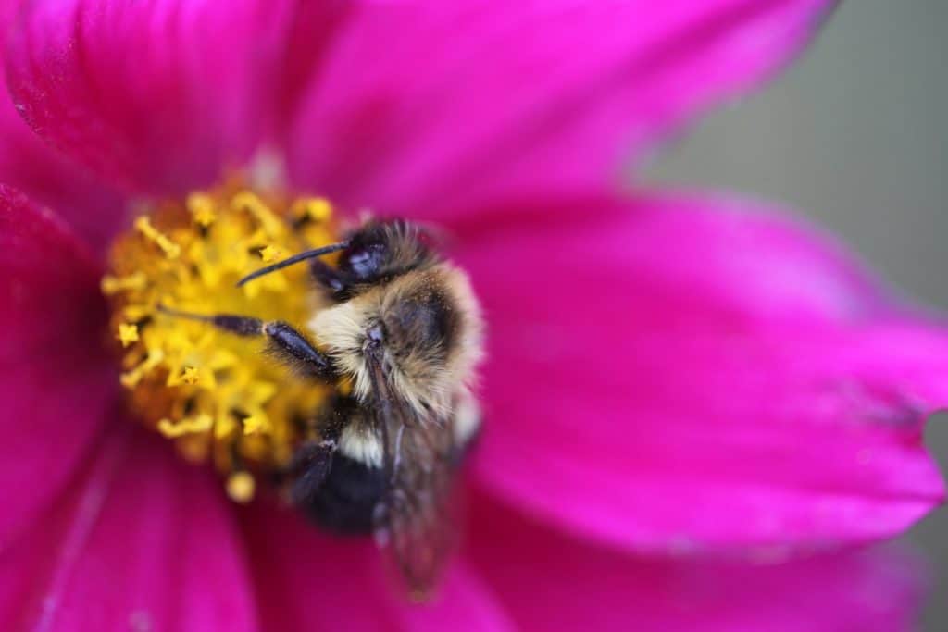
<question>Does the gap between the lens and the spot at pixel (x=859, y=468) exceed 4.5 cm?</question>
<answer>Yes.</answer>
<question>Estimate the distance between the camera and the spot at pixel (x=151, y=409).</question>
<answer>Roughly 7.4 cm.</answer>
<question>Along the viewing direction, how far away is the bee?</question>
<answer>Roughly 6.7 cm.</answer>
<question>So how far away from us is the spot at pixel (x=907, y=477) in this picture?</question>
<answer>Roughly 7.5 cm.</answer>
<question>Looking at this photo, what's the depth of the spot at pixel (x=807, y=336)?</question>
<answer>Roughly 8.2 cm.</answer>
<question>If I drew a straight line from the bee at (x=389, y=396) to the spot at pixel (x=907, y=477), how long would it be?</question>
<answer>Roughly 2.1 cm.</answer>
